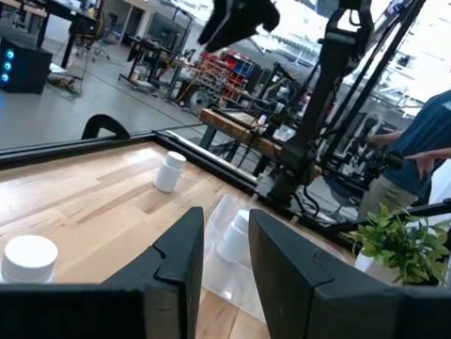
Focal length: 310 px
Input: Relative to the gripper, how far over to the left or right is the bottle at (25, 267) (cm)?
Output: left: 13.8 cm
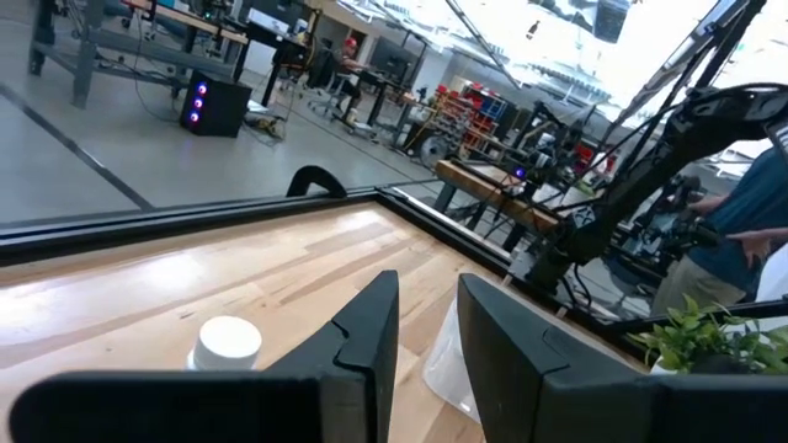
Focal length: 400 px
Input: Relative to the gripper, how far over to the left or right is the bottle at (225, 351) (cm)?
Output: left: 11.1 cm
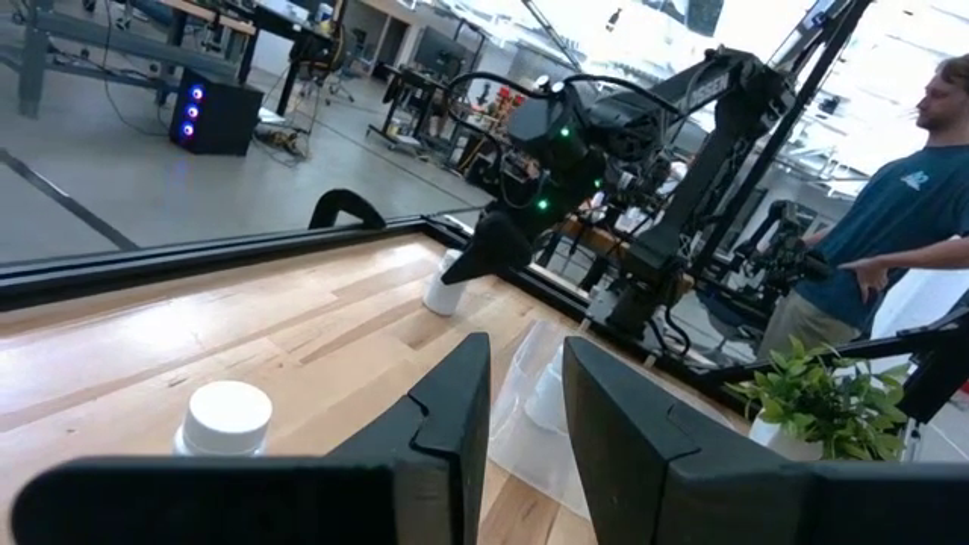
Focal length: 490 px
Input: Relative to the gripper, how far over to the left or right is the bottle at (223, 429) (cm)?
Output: left: 13.1 cm
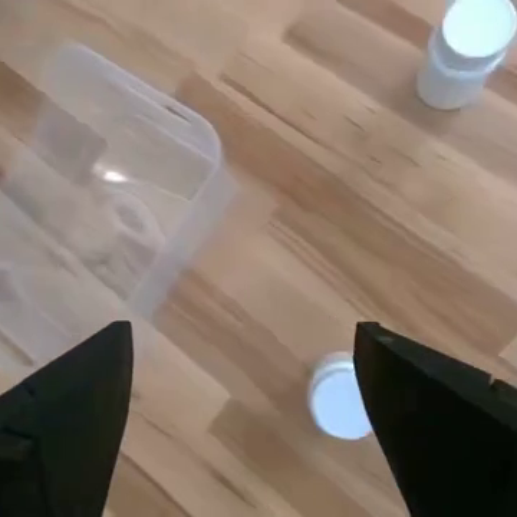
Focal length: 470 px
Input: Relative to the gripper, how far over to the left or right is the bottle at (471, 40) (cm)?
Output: right: 12.5 cm
